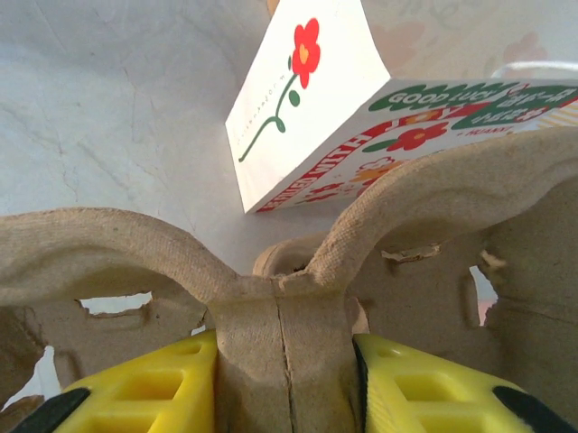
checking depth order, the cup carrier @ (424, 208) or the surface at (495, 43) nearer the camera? cup carrier @ (424, 208)
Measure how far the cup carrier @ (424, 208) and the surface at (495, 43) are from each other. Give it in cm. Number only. 16.8
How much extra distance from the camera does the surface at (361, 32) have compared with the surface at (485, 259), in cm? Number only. 4.6
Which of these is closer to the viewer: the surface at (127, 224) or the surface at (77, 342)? surface at (127, 224)
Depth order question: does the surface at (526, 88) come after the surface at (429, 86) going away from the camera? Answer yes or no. Yes
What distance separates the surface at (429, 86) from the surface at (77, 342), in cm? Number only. 18.0
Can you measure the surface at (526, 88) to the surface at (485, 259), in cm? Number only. 14.1
